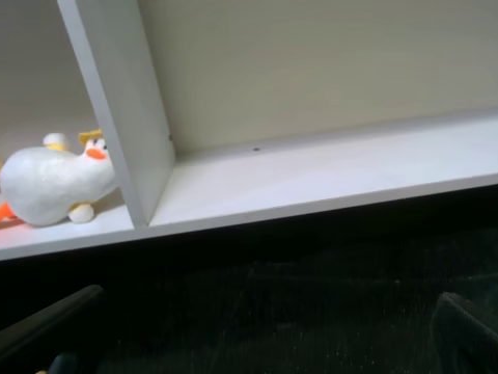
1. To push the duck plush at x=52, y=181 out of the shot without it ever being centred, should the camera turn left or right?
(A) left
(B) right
B
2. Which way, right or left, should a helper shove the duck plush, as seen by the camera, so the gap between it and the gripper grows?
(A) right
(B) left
B
